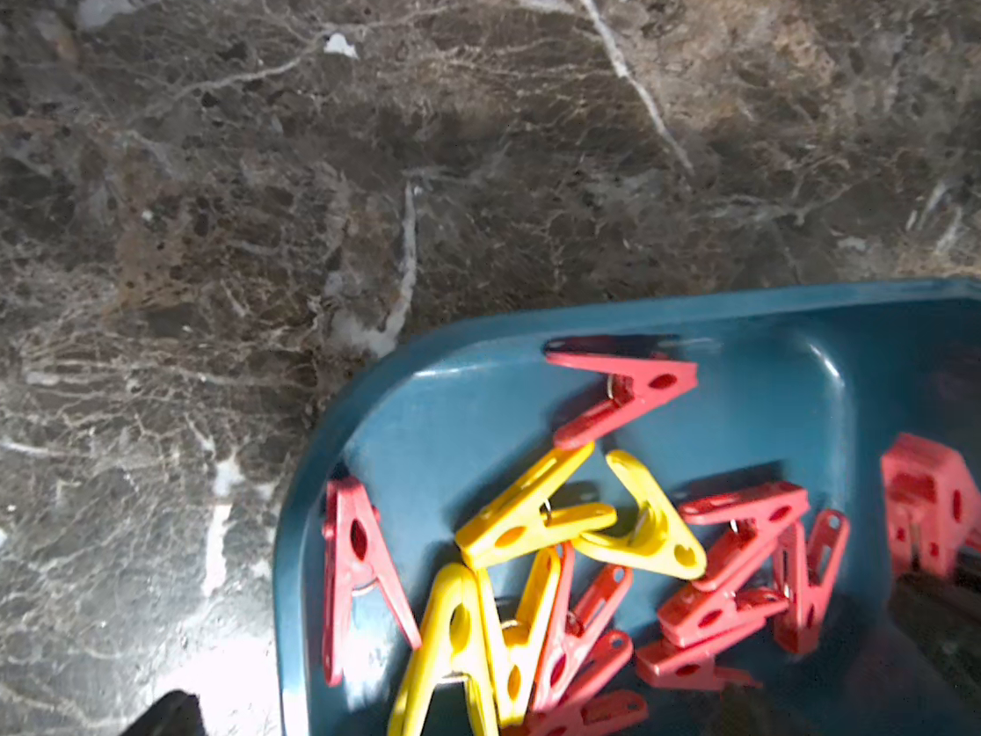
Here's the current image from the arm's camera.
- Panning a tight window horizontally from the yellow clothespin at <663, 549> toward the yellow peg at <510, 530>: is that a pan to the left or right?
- Left
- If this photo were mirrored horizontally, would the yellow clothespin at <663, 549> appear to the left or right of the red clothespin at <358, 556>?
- Left
